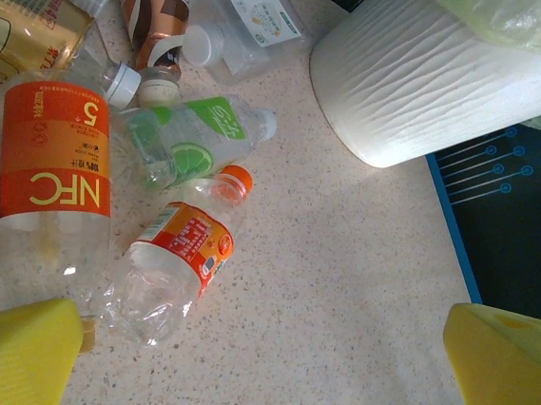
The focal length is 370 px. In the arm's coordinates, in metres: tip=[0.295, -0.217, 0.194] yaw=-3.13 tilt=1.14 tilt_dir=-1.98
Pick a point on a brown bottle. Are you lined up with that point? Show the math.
Brown bottle: pixel (154, 0)
Spot straight below the gripper: (56, 354)
Error right in the picture ≈ -0.006 m (as if seen from straight overhead; perspective puts the point's pixel right of the landing spot)
Error up in the picture ≈ 0.258 m
Picture right, in the arm's axes = (cos(yaw), sin(yaw)) = (cos(-3.13), sin(-3.13)) = (-1.000, -0.012)
Picture up, in the arm's axes = (-sin(yaw), cos(yaw)) = (0.012, -1.000)
Move = error right × picture right + error up × picture up = -0.006 × (-1.000, -0.012) + 0.258 × (0.012, -1.000) = (0.009, -0.258) m
New position = tip + move = (0.295, -0.217) + (0.009, -0.258) = (0.304, -0.475) m
Distance to move = √(0.009² + (-0.258)²) = 0.258 m
Lined up (within 0.02 m)? 0.258 ≥ 0.02, so no
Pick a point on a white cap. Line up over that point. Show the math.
White cap: pixel (120, 92)
Spot straight below the gripper: (56, 354)
Error right in the picture ≈ -0.011 m (as if seen from straight overhead; perspective puts the point's pixel right of the landing spot)
Error up in the picture ≈ 0.164 m
Picture right, in the arm's axes = (cos(yaw), sin(yaw)) = (cos(-3.13), sin(-3.13)) = (-1.000, -0.012)
Picture up, in the arm's axes = (-sin(yaw), cos(yaw)) = (0.012, -1.000)
Move = error right × picture right + error up × picture up = -0.011 × (-1.000, -0.012) + 0.164 × (0.012, -1.000) = (0.013, -0.164) m
New position = tip + move = (0.295, -0.217) + (0.013, -0.164) = (0.308, -0.381) m
Distance to move = √(0.013² + (-0.164)²) = 0.165 m
Lined up before the move (within 0.02 m)? 0.165 ≥ 0.02, so no
